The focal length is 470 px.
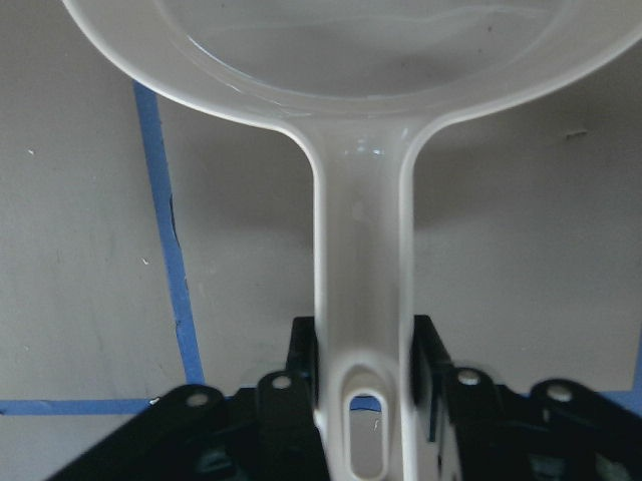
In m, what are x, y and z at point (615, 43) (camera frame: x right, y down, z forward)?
(0.083, -0.056, 0.135)

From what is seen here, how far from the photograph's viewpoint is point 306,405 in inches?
3.89

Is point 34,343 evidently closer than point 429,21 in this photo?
No

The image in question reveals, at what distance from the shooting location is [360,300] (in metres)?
0.152

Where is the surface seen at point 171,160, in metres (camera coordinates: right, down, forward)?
(-0.076, -0.038, 0.226)

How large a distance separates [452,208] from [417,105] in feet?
0.201

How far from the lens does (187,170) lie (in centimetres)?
22.7

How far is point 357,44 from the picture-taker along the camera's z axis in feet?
0.634

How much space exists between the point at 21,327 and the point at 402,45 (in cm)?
24.6

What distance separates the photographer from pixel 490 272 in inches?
9.10

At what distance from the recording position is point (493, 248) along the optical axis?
8.96 inches

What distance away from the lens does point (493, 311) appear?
23.7cm

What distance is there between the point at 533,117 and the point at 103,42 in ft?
0.571

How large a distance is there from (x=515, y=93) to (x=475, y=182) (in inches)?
3.11

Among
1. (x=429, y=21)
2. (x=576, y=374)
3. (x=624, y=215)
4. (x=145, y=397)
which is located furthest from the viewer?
(x=145, y=397)

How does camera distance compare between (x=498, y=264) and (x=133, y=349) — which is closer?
(x=498, y=264)

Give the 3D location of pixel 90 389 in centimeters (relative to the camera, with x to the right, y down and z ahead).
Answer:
(-13.6, 8.6, 26.6)

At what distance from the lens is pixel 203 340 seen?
25.3cm

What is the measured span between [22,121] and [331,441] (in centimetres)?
20.7

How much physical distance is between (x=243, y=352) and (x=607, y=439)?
192 millimetres

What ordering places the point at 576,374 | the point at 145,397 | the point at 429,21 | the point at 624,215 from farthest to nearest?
the point at 145,397 → the point at 576,374 → the point at 624,215 → the point at 429,21

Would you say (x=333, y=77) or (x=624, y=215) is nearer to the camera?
(x=333, y=77)

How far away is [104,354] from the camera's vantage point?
0.851 feet
